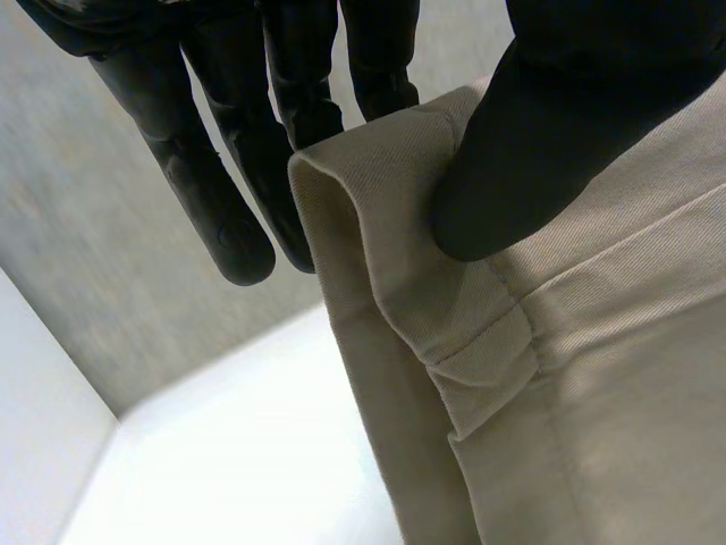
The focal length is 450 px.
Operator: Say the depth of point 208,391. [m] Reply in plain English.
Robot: Depth: 0.763 meters.
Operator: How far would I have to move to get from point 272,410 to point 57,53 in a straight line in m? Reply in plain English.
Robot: My estimate is 0.618 meters.
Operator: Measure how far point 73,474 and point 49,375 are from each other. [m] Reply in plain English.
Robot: About 0.151 meters.
